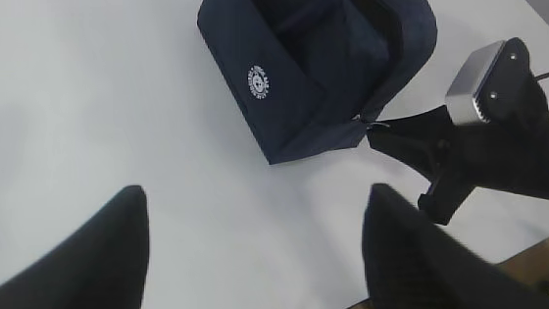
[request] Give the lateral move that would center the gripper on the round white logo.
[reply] Right 6mm
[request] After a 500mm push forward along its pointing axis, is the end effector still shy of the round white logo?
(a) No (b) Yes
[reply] (a) No
